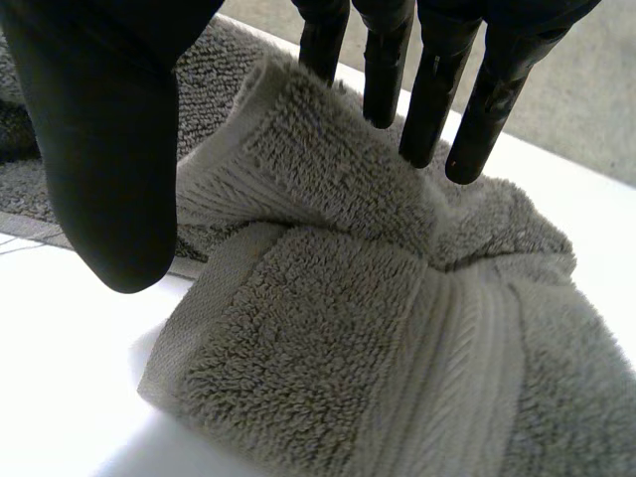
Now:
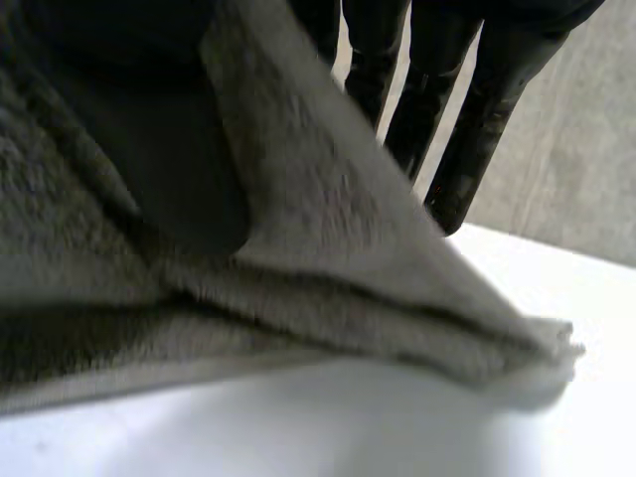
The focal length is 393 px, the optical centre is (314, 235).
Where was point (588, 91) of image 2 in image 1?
out of view
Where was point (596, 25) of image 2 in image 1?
out of view
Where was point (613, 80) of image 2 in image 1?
out of view
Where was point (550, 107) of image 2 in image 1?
out of view
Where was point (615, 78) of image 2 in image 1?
out of view
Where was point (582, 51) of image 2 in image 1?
out of view
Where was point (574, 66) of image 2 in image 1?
out of view
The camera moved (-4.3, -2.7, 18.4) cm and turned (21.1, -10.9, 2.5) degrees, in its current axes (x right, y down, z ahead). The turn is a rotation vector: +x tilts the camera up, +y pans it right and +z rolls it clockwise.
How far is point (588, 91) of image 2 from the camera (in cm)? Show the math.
Same point in image 1: out of view, so can't triangulate
Estimated depth ~ 47.8 cm
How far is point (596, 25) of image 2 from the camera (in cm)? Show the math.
Same point in image 1: out of view, so can't triangulate
Estimated depth ~ 46.8 cm
